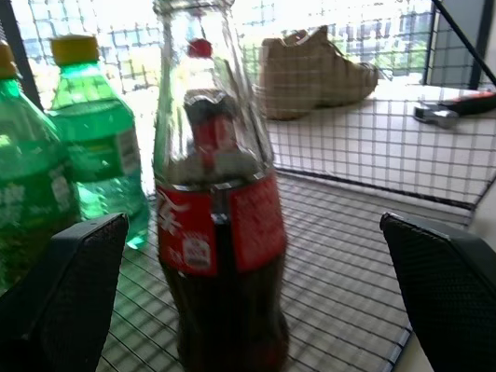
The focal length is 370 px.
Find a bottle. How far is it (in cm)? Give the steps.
Position in the image: (94, 123)
Opposite edges: (64, 36), (135, 247)
Apparent size = √((135 - 64)² + (247 - 36)²) = 223 px
Real size ≈ 15.3 cm
Distance from the camera = focal length · real size / apparent size = 370 · 15.3 / 223 = 25.4 cm
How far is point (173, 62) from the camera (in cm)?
13.7
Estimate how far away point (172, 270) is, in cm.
15.1
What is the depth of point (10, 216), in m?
0.195
